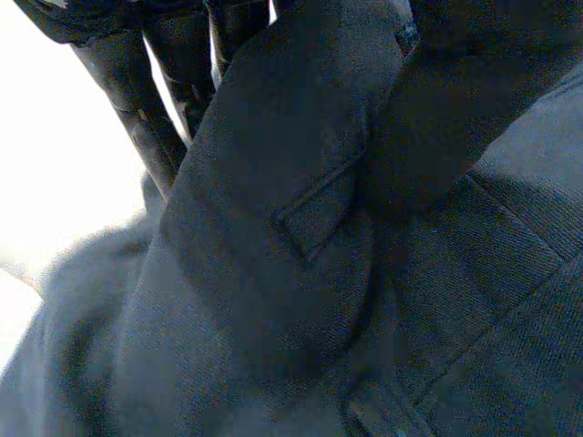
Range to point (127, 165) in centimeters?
45.2 cm
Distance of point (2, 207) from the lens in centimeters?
41.2 cm
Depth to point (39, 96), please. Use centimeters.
41.0 cm
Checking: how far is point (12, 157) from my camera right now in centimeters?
40.9 cm
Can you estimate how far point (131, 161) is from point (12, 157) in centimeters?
12.7 cm
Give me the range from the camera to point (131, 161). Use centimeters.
45.3 cm
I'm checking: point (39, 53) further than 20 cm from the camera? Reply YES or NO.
YES
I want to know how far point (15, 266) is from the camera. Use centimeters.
42.4 cm
